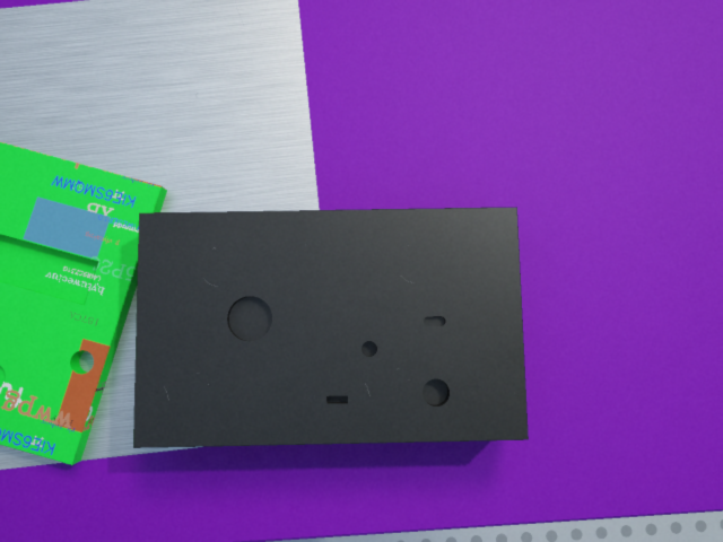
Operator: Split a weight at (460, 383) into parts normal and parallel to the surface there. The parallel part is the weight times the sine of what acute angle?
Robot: About 0°
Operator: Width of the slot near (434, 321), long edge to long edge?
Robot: About 0.005 metres
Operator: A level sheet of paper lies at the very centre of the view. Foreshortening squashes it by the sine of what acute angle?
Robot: About 84°
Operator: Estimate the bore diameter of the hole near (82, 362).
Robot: About 0.014 metres
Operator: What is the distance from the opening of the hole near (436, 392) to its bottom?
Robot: About 0.008 metres
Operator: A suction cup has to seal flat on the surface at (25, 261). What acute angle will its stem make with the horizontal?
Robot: About 90°
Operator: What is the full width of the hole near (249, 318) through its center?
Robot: About 0.025 metres
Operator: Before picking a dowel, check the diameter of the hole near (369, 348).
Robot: About 0.009 metres
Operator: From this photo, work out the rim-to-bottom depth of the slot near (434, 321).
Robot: About 0.003 metres
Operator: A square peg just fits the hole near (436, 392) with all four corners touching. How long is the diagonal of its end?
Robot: About 0.015 metres
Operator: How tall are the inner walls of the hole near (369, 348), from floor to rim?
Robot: About 0.007 metres
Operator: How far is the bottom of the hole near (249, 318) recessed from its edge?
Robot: About 0.005 metres
